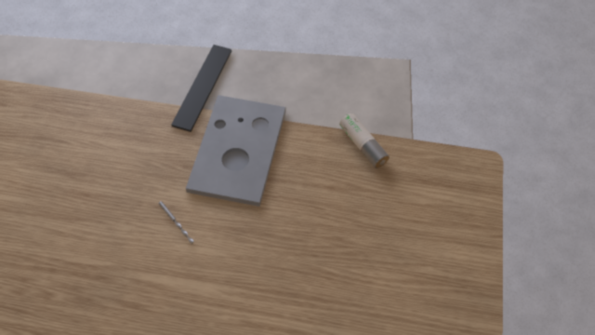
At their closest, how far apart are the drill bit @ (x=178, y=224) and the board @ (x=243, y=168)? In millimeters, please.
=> 28 millimeters
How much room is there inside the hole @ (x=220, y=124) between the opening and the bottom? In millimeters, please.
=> 5 millimeters
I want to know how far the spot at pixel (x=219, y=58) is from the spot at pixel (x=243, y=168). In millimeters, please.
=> 170 millimeters
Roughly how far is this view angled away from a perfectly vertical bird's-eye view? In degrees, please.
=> 32 deg
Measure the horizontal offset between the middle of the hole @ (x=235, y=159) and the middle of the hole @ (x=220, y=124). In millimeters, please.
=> 53 millimeters
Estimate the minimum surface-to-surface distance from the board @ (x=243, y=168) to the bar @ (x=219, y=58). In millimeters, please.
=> 12 millimeters
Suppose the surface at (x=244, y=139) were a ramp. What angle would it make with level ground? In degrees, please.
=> 0 deg
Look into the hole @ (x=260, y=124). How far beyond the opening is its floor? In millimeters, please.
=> 3 millimeters
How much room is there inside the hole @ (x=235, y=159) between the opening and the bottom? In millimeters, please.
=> 6 millimeters
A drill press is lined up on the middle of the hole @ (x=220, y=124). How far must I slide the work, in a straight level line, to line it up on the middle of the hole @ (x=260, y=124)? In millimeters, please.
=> 47 millimeters
